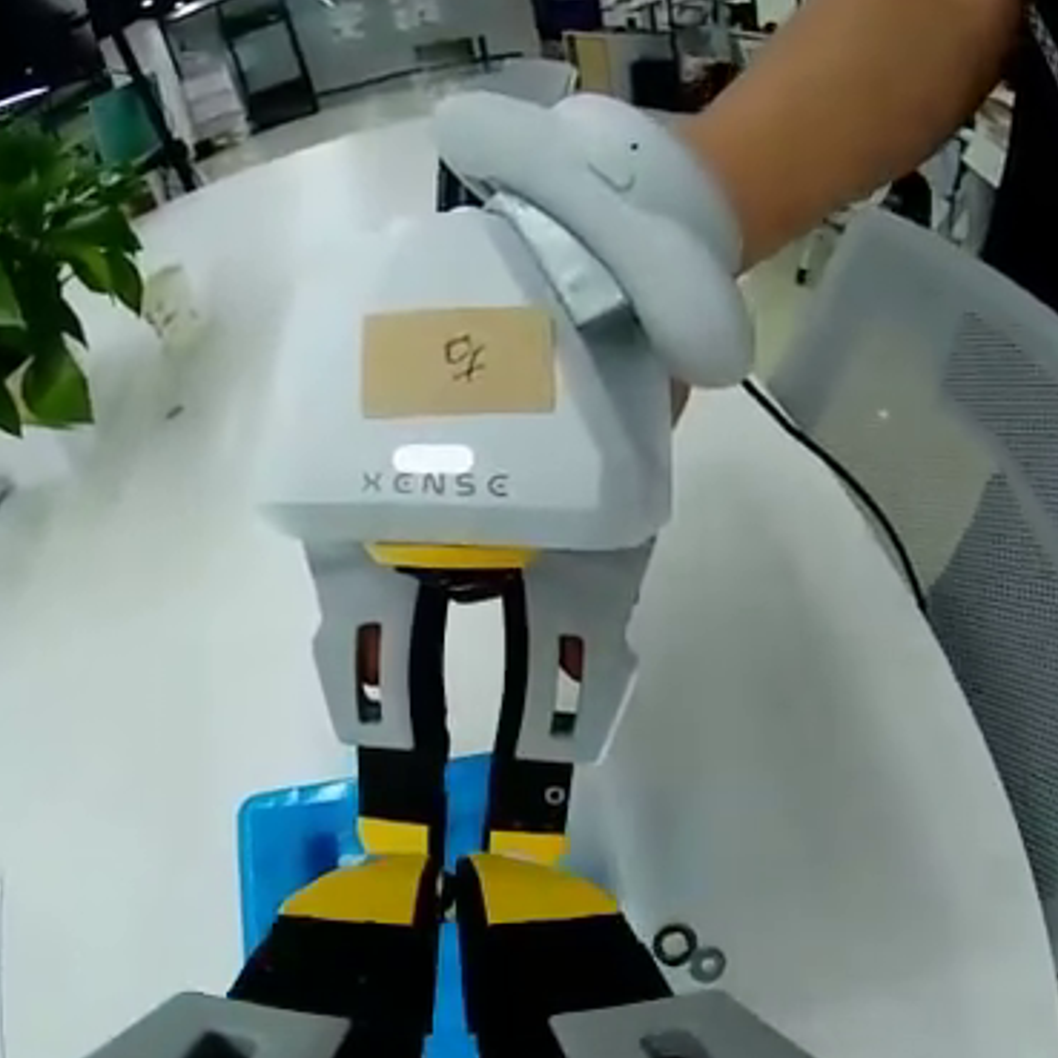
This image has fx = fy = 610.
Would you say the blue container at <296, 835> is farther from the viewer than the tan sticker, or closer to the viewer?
farther

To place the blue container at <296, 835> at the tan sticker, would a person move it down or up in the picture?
up

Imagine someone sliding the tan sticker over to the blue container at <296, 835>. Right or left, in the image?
left

